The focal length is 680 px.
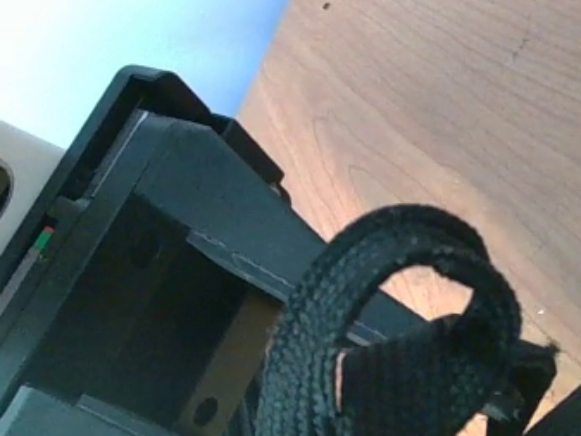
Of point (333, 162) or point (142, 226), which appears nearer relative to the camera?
point (142, 226)

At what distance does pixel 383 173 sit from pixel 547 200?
0.12 m

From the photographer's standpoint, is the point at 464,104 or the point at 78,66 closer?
the point at 464,104

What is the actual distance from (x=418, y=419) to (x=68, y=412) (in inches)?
3.09

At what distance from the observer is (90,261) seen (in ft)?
0.43

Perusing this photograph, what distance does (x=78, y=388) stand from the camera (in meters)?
0.14

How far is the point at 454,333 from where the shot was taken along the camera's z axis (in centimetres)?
7.0

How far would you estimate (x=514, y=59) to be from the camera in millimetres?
273

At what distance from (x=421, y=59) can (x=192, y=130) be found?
9.32 inches

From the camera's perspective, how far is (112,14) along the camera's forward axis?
63.9 centimetres

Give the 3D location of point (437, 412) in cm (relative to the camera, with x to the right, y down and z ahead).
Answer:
(1.5, 2.0, 6.7)

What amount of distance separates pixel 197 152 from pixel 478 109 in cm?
18.2

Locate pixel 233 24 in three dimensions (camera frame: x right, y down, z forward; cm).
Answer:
(-5.4, -18.4, 66.1)

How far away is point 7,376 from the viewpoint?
0.13 meters

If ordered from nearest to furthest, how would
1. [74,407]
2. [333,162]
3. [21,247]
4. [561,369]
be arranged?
[74,407] → [21,247] → [561,369] → [333,162]

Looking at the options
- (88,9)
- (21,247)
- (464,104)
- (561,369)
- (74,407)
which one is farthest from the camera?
(88,9)

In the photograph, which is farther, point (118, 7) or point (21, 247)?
point (118, 7)

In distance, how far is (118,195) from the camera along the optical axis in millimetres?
136

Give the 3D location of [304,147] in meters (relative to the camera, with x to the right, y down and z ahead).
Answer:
(0.010, -0.048, 0.467)

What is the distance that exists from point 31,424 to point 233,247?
4.9 cm

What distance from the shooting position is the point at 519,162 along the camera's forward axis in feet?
0.82

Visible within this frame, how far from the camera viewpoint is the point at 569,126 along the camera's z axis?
0.23 meters

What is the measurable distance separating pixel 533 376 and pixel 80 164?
10.2 cm
